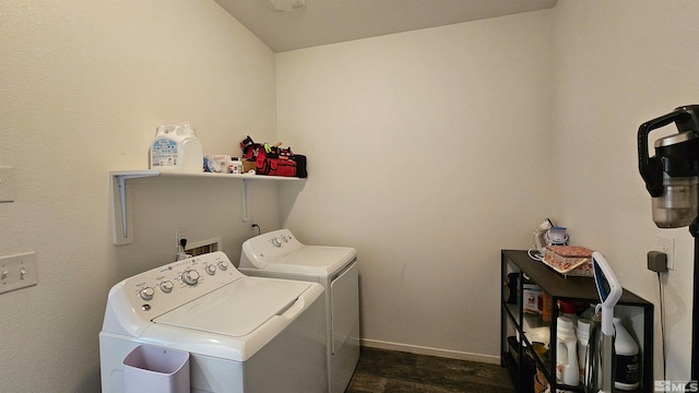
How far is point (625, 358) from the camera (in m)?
1.162
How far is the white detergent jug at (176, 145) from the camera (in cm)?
142.4
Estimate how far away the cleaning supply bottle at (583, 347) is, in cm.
132.8
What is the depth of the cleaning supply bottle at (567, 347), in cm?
135.5
